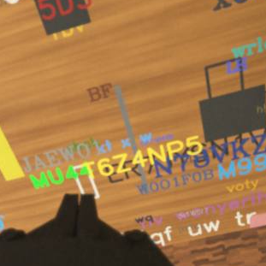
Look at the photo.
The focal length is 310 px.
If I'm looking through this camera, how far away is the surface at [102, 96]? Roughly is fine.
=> It's roughly 21cm from the lens.
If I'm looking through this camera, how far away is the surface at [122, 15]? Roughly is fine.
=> It's roughly 19cm from the lens.
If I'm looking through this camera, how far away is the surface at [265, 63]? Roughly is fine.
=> It's roughly 21cm from the lens.
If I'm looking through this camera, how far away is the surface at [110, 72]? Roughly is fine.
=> It's roughly 21cm from the lens.
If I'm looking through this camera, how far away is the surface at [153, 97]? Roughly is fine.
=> It's roughly 22cm from the lens.
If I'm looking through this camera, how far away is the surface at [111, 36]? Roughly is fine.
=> It's roughly 19cm from the lens.
